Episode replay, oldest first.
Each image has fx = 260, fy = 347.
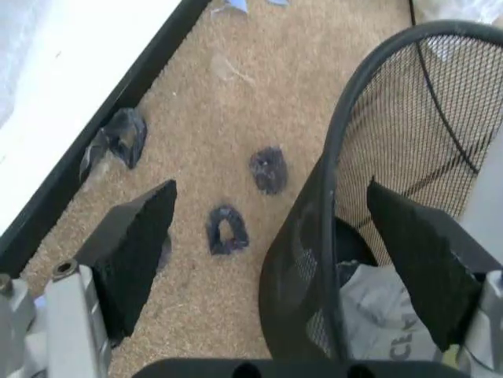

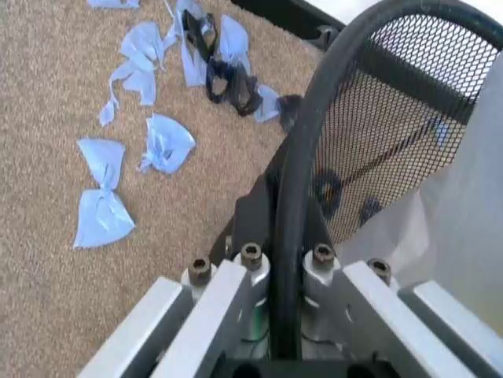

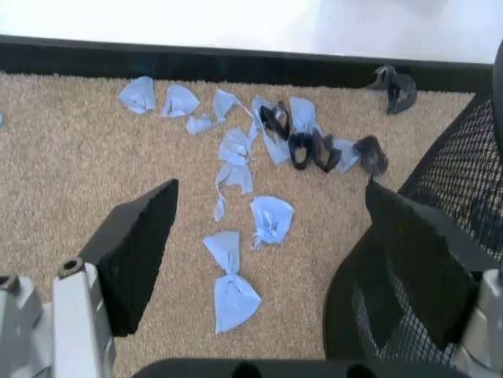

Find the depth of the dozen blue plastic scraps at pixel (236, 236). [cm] 35.1 centimeters.
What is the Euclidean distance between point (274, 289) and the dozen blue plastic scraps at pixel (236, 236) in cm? 7.3 centimeters.
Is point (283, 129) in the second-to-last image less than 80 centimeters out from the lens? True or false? True.
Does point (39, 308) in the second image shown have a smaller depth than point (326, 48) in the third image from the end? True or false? True.
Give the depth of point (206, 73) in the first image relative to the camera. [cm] 43.7 centimeters.
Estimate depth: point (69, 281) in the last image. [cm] 6.9 centimeters.
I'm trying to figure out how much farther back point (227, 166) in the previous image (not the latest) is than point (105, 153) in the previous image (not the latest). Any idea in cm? 6.2 centimeters.
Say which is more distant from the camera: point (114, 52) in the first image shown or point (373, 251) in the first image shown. Point (373, 251) in the first image shown.
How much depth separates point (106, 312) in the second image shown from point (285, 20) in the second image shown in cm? 13.6 centimeters.
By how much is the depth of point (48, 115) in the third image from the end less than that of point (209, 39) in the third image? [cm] 13.6 centimeters.
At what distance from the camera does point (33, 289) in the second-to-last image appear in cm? 25.9 centimeters.
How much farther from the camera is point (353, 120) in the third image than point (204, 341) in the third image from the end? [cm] 12.7 centimeters.
